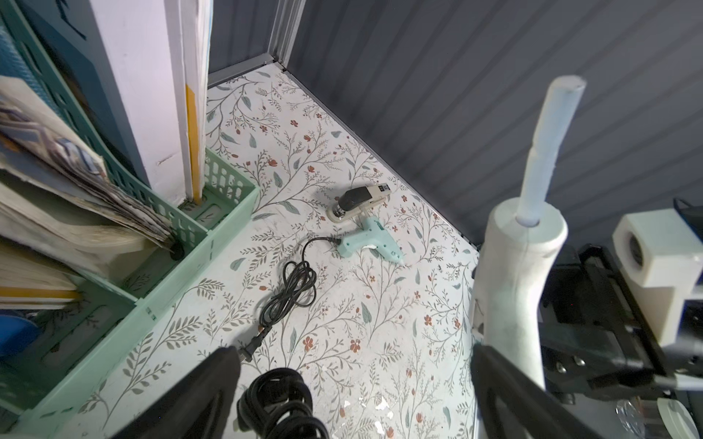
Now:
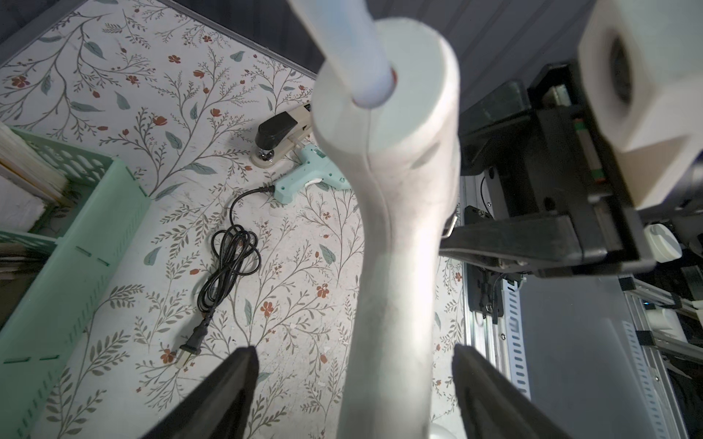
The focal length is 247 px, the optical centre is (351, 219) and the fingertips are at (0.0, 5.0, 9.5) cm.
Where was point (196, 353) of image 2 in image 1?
[247, 361]
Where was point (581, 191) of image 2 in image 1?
[620, 320]
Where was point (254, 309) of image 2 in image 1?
[298, 339]
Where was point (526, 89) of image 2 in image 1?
[576, 252]
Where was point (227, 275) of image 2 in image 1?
[288, 301]
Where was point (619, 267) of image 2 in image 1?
[653, 379]
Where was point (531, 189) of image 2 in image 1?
[580, 314]
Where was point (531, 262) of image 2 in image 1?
[587, 361]
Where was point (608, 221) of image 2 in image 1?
[640, 347]
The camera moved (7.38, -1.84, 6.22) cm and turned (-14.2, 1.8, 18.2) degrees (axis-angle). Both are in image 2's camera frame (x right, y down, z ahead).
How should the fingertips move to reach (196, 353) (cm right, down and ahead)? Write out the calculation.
In image 1: (247, 361)
Lens distortion: small
Corrected for the turn = (247, 361) rotated by (14.2, -1.8, -18.2) degrees = (286, 313)
Disparity in x = 286 − 196 = 90 px
Pixels from centre = 286 − 351 = -65 px
Depth = (focal length × move right − pixels from centre × move ahead) / disparity = (247 × 7.38 − (-65) × 6.22) / 90 = (1822.86 − (-404.3)) / 90 = 2227.16 / 90 = 24.7 cm
Right of the camera ≈ -15.5 cm
Down from the camera ≈ 12.7 cm
From the fingertips = (right, down, depth) − fingertips = (-15.5, 12.7, 24.7) − (0.0, 5.0, 9.5) = (-15.5, 7.7, 15.2) cm
Between the fingers? no
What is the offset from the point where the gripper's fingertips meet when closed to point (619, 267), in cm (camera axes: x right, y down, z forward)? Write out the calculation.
In image 1: (653, 379)
Lens distortion: small, but non-square pixels can throw off triangulation
Estimated depth ≈ 11.0 cm
Right of the camera ≈ 12.0 cm
Down from the camera ≈ 2.0 cm
From the fingertips = (right, down, depth) − fingertips = (12.0, 2.0, 11.0) − (0.0, 5.0, 9.5) = (12.0, -3.0, 1.5) cm
Between the fingers? no
